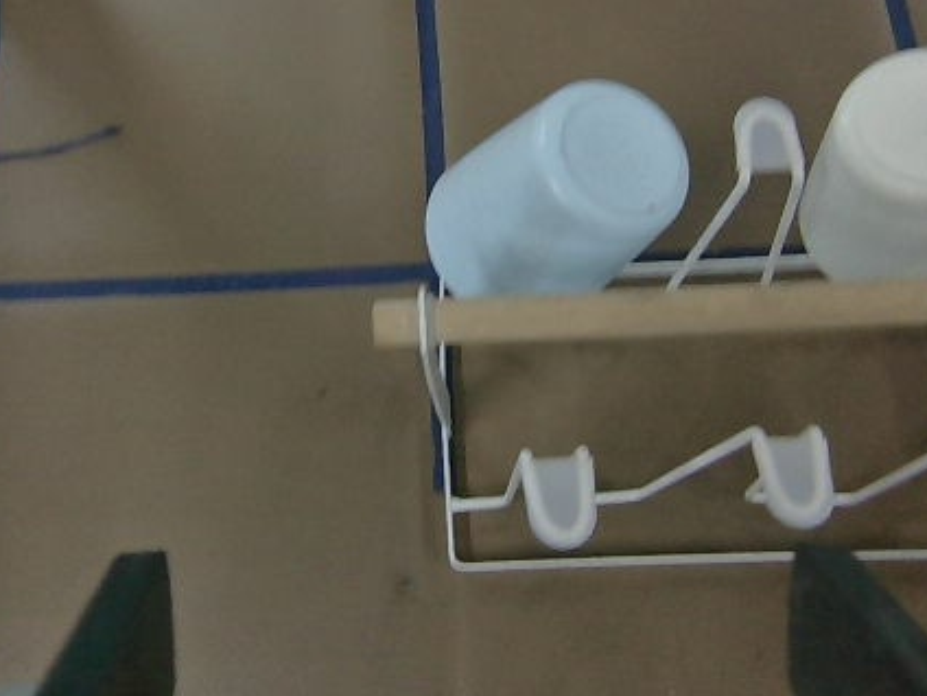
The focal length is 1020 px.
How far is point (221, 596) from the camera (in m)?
0.441
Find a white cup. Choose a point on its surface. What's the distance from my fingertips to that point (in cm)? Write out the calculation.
Where the fingertips would meet: pixel (475, 572), depth ≈ 16.0 cm
White cup: pixel (567, 193), depth ≈ 32.8 cm
Forward = object depth - fingertip depth = 32.8 - 16.0 = 16.8 cm
Right of the fingertips ≈ 4.2 cm
Down from the fingertips ≈ -6.2 cm
Straight-line distance = √(forward² + right² + down²) = √(16.8² + 4.2² + (-6.2)²) = 18.4 cm
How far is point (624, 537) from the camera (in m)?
0.432
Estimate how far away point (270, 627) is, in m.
0.435
